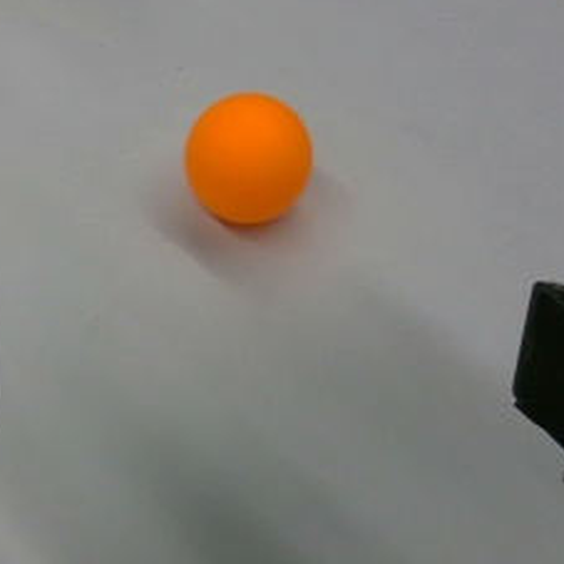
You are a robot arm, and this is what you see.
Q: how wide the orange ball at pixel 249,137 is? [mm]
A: 37 millimetres
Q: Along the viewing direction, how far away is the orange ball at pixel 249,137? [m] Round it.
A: 0.15 metres
